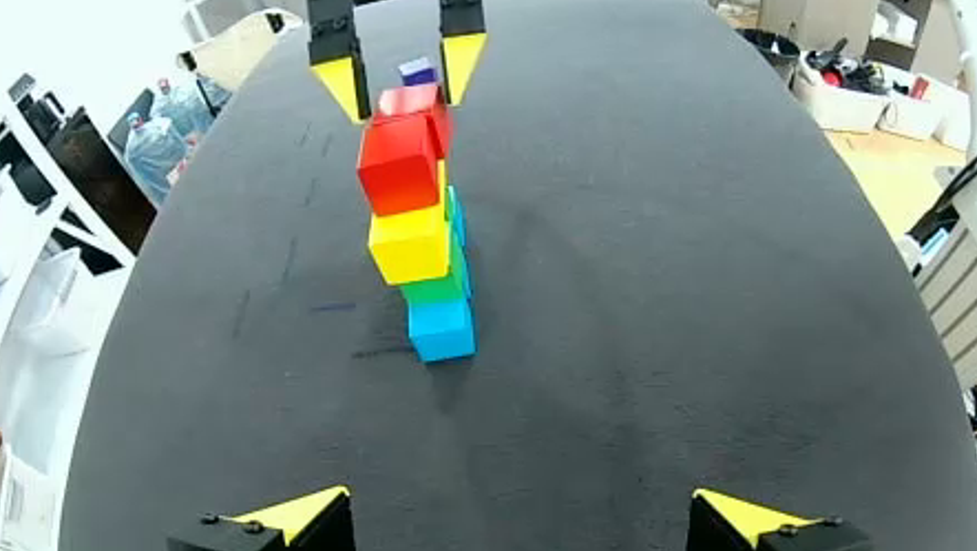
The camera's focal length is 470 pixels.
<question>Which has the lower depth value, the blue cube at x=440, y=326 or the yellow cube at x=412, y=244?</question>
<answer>The yellow cube.</answer>
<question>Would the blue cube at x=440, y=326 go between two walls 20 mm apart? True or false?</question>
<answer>False.</answer>
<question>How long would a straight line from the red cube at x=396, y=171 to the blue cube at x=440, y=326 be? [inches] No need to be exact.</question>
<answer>3 in.</answer>
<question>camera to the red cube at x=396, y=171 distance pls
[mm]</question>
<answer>183 mm.</answer>
